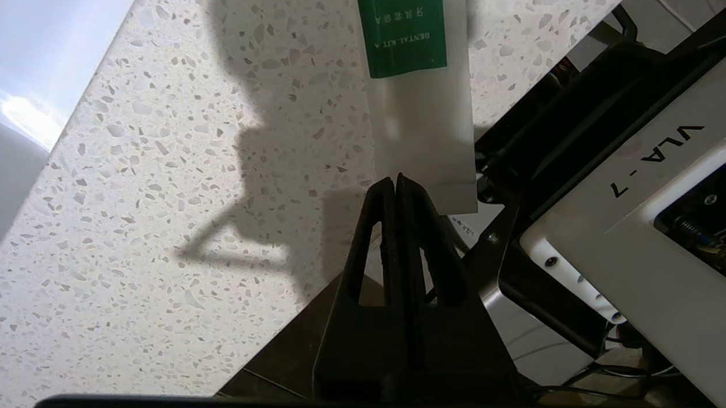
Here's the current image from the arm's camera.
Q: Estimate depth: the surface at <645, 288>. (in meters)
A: I'd estimate 0.197 meters.
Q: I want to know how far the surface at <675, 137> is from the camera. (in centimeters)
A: 23.1 centimeters or so.
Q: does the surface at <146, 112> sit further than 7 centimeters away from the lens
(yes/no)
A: Yes.
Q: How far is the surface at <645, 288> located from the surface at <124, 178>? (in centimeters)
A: Around 25.8 centimeters, point to point.
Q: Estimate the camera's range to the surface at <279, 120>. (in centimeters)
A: Roughly 14.8 centimeters.
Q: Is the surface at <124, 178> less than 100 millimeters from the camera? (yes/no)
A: No.
